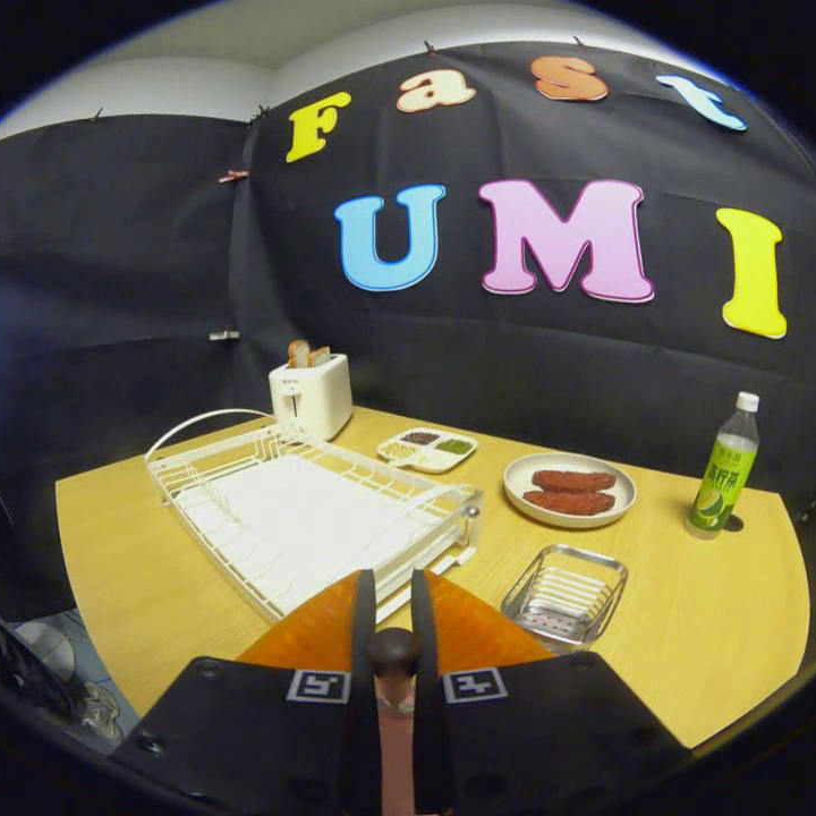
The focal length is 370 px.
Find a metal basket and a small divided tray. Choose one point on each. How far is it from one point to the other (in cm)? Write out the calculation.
Metal basket: at (566, 595), depth ≈ 26.9 cm
Small divided tray: at (426, 449), depth ≈ 64.6 cm
Gap in the image plane ≈ 15.5 cm
Depth gap = 64.6 - 26.9 = 37.7 cm
Total distance = sqrt(gap in the image plane^2 + depth gap^2) = sqrt(15.5^2 + 37.7^2) = 40.8 cm
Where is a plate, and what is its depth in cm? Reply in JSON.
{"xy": [572, 511], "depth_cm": 43.2}
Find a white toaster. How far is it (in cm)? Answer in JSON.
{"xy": [309, 393], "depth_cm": 66.7}
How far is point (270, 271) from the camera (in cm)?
101.5
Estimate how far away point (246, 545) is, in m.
0.390
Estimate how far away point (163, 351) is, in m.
0.943
